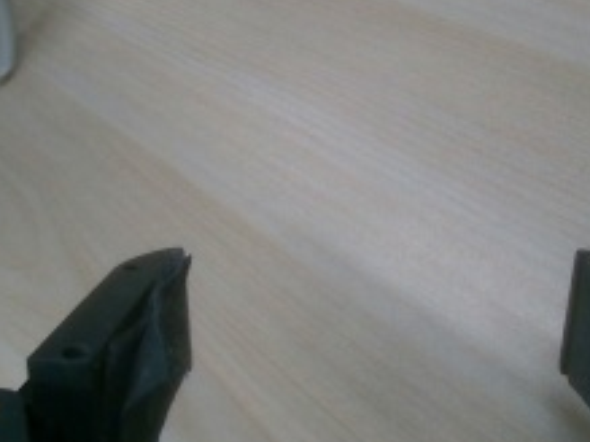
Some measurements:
Verify: the surface at x=575, y=432 has smaller depth from the camera than the surface at x=30, y=332. Write 1 for yes and 0 for no. -> 1
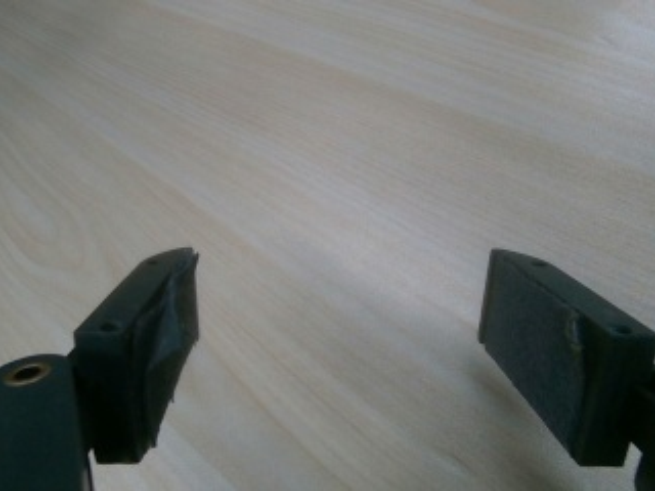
Verify: the surface at x=17, y=179 has smaller depth from the camera than the surface at x=306, y=389. Write 1 for yes and 0 for no. -> 0
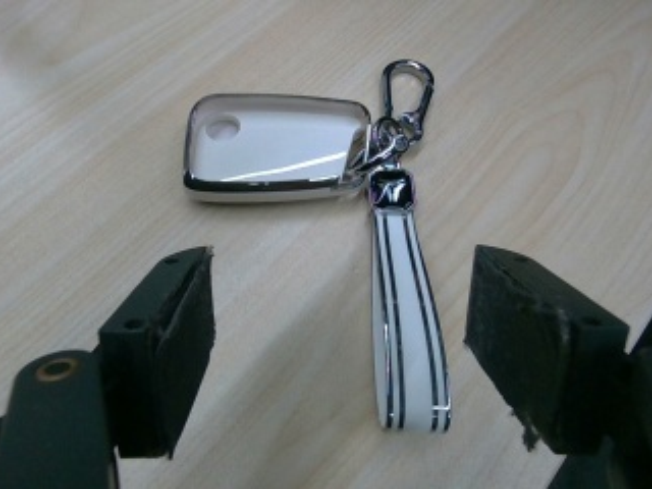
Verify: the surface at x=170, y=143 has smaller depth from the camera than the surface at x=157, y=443. Write 1 for yes and 0 for no. -> 0
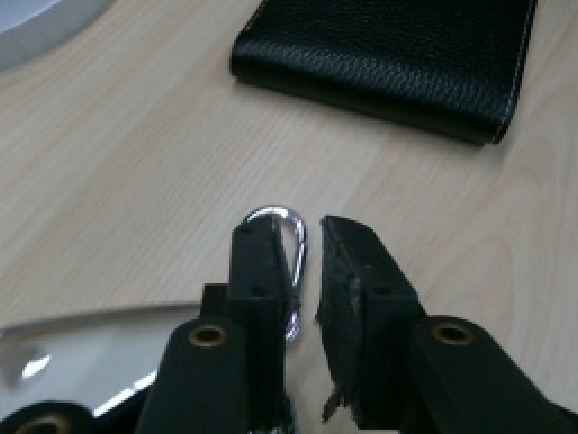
Verify: the surface at x=113, y=192 has smaller depth from the camera than the surface at x=565, y=383. Write 1 for yes and 0 for no. -> 0
